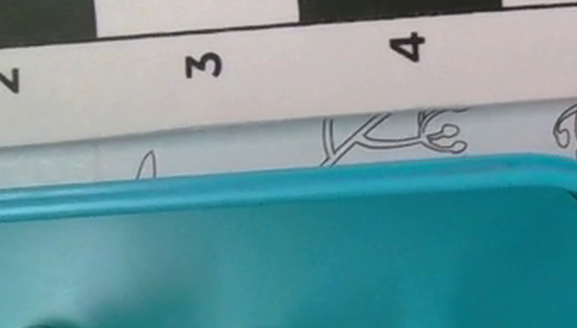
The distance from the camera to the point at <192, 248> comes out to 14.0 centimetres.
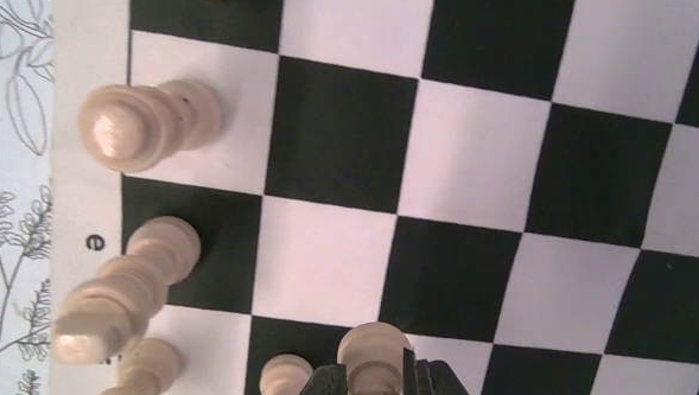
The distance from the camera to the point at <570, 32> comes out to 13.2 centimetres.
